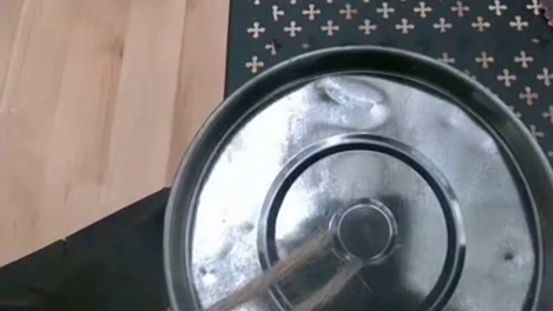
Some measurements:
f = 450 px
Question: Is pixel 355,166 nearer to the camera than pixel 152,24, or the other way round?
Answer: Pixel 355,166.

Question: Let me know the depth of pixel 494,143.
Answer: 3.5 inches.

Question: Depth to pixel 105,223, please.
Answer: 3.2 inches.

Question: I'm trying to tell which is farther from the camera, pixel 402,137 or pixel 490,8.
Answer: Pixel 490,8.

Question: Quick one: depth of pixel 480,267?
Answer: 3.4 inches.

